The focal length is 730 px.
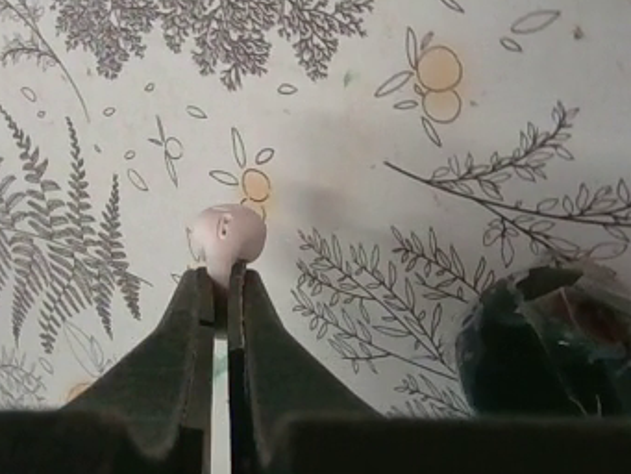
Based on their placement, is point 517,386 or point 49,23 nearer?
point 517,386

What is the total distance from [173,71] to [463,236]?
3.71 inches

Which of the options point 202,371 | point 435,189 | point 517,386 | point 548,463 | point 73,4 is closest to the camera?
point 548,463

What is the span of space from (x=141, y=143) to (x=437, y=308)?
0.337 feet

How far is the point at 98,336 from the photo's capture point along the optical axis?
0.845 ft

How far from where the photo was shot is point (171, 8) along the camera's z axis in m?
0.20

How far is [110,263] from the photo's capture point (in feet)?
0.80

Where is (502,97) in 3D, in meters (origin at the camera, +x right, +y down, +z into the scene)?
(0.038, -0.029, 0.152)

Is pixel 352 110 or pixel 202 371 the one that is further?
pixel 352 110

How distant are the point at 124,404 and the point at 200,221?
7.1 cm

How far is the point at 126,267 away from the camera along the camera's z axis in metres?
0.24

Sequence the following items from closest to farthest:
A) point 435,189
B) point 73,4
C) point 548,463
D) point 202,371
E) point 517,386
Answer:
point 548,463
point 202,371
point 517,386
point 435,189
point 73,4

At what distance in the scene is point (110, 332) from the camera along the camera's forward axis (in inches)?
9.94

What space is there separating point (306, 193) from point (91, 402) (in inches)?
4.42

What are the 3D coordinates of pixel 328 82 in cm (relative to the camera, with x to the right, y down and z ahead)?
(0.3, -3.7, 17.4)

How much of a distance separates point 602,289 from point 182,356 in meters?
0.08

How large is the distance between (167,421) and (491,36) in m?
0.11

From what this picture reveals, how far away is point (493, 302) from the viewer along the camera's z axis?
0.14m

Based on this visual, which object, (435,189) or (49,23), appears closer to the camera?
(435,189)

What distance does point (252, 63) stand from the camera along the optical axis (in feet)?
0.61

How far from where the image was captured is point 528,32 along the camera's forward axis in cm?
14.5

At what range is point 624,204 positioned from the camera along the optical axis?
0.14 m

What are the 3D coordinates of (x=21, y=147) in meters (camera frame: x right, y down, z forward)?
(-0.108, -0.033, 0.256)
